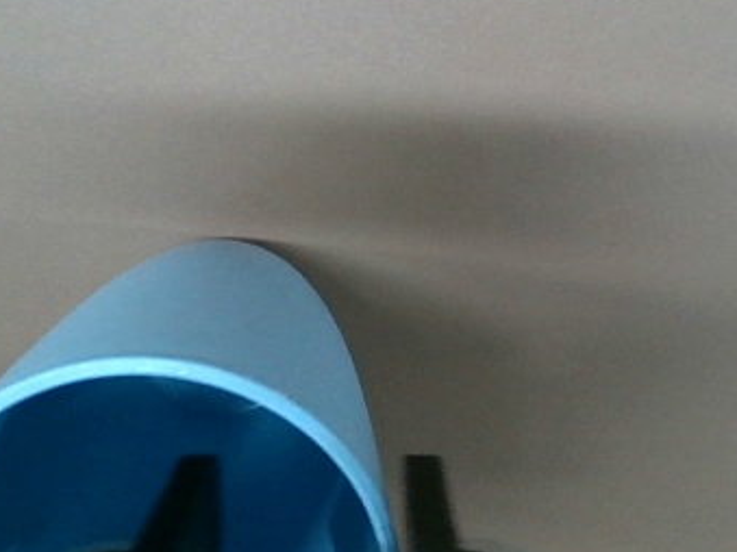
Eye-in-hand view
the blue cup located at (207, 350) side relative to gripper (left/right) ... left
